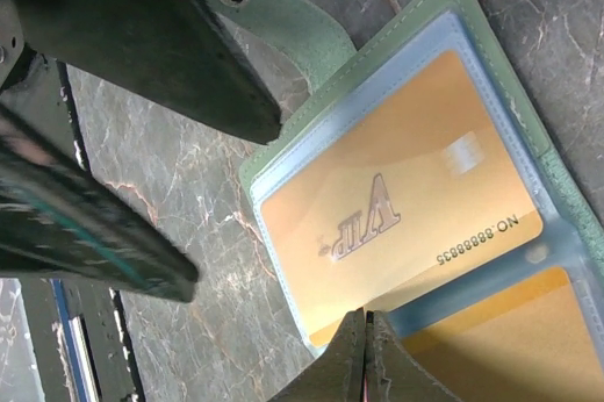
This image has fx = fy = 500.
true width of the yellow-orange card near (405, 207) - 5.4 centimetres.
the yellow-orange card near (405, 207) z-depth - 14.1 centimetres.
